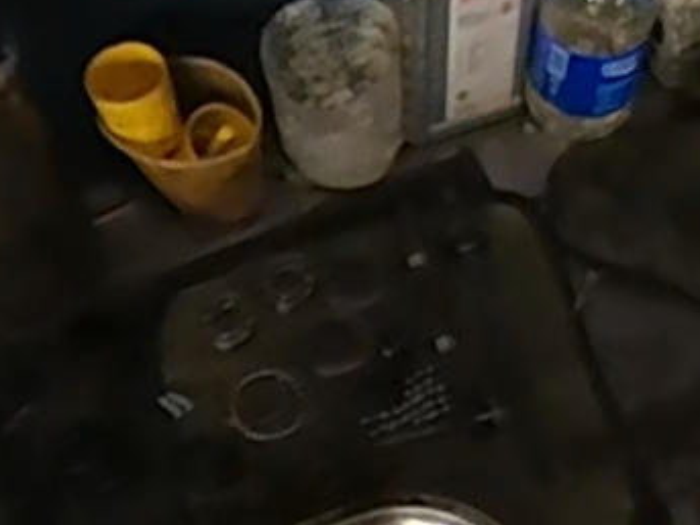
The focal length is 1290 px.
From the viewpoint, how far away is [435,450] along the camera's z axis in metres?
0.638

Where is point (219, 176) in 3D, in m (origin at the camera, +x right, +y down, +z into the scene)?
(-0.065, -0.043, 0.678)

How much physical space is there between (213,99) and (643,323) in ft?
0.849

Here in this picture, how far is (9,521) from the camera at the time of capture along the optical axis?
657mm

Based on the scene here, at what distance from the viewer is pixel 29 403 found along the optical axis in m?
0.681

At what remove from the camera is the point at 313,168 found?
74.0 centimetres

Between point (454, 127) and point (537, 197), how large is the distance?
0.063m

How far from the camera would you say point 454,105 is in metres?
0.739

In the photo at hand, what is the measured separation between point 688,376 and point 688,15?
0.202 meters

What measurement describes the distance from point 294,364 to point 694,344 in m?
0.216

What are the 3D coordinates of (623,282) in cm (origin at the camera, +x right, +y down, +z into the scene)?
(15.2, 1.1, 70.5)

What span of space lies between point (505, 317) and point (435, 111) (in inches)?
4.98

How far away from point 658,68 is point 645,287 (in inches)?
5.62

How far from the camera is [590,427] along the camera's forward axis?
65.4 cm

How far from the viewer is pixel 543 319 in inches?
27.36

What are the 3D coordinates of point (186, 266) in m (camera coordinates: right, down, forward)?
(-0.087, 0.003, 0.718)

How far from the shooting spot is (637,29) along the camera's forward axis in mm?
720

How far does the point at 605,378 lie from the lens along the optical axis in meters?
0.678
